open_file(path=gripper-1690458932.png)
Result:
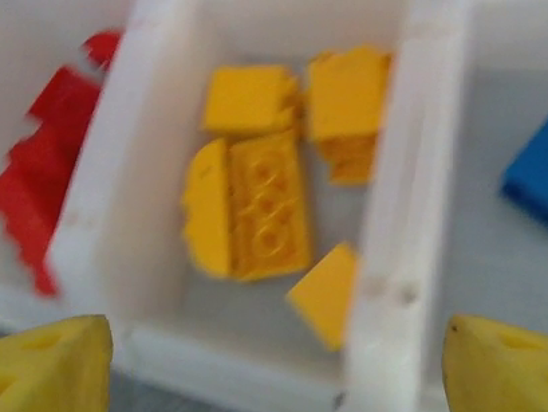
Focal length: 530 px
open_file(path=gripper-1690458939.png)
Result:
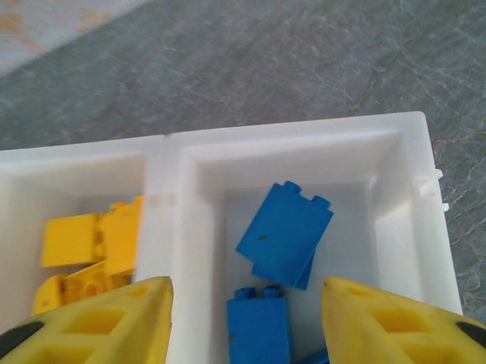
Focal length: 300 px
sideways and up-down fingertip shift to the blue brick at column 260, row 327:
0.7 cm to the right / 6.6 cm down.
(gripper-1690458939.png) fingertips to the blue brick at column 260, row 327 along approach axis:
3.8 cm.
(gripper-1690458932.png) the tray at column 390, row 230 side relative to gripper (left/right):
Right.
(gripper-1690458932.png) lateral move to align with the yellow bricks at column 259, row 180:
0.8 cm to the left.
